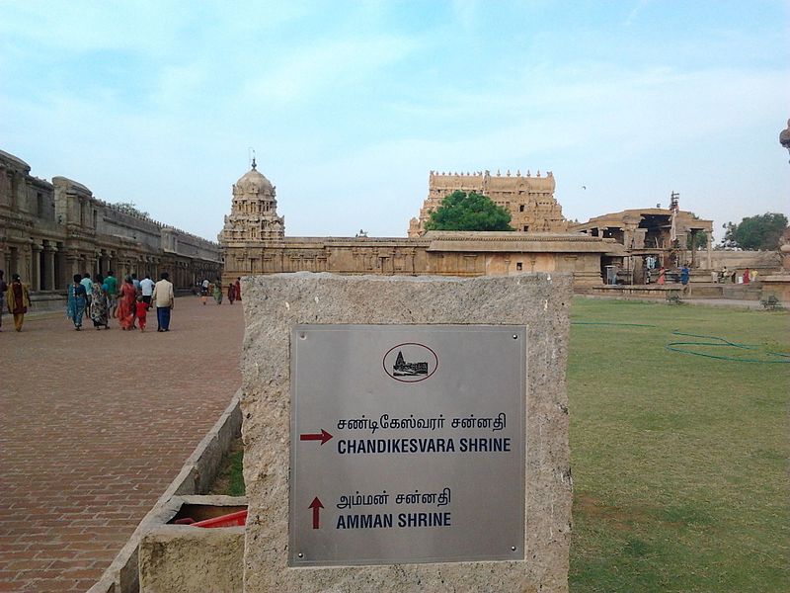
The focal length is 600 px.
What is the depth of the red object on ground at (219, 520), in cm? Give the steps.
Edges: (190, 524), (247, 510)
Actual size ≈ 30.3 cm
Size in pixels = √((247 − 190)² + (524 − 510)²) = 59 px
Distance = focal length × actual size / size in pixels = 600 × 30.3 / 59 = 308.1 cm
